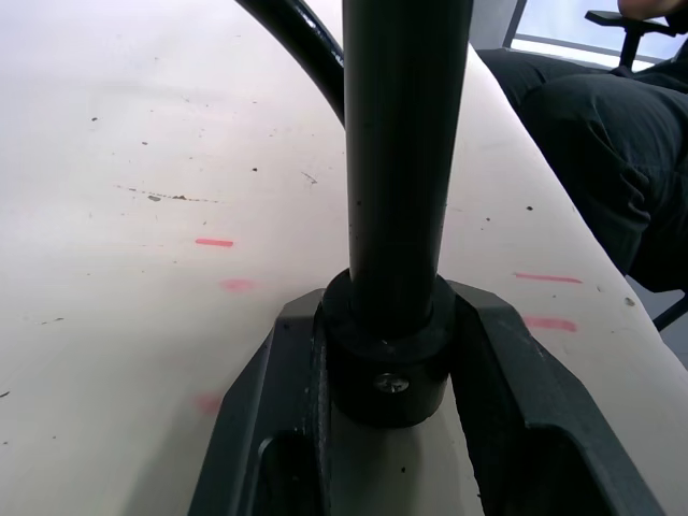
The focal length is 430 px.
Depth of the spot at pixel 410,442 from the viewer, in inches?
~3 inches

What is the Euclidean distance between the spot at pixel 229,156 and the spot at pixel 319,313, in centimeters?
~10 centimeters

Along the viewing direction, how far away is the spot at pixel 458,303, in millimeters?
~83 millimeters

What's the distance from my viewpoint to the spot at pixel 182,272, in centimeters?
~11 centimeters

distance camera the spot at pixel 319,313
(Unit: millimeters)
~82 millimeters

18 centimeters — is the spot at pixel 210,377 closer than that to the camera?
yep

